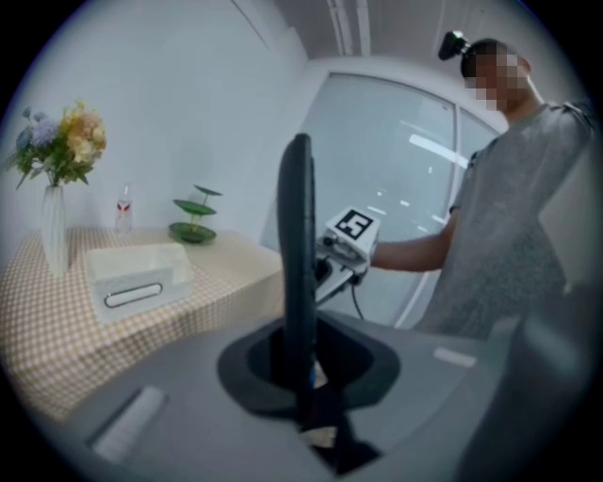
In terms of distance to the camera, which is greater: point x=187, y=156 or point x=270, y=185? point x=270, y=185
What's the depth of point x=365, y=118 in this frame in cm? about 74.1 cm
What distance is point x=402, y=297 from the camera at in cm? about 73.7 cm
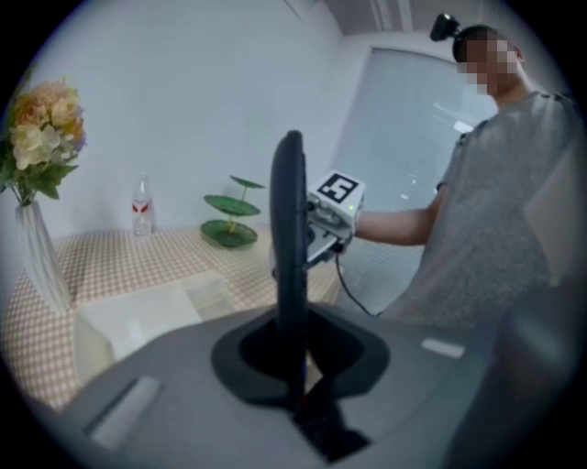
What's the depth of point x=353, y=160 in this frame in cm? about 68.0 cm
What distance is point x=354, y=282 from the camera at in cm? about 73.6 cm
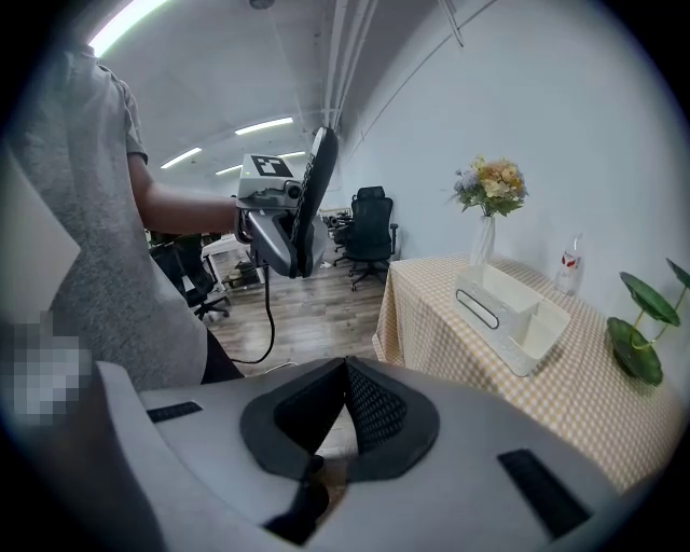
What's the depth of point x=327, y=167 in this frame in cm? about 11.0 cm
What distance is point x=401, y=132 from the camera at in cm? about 127.8 cm
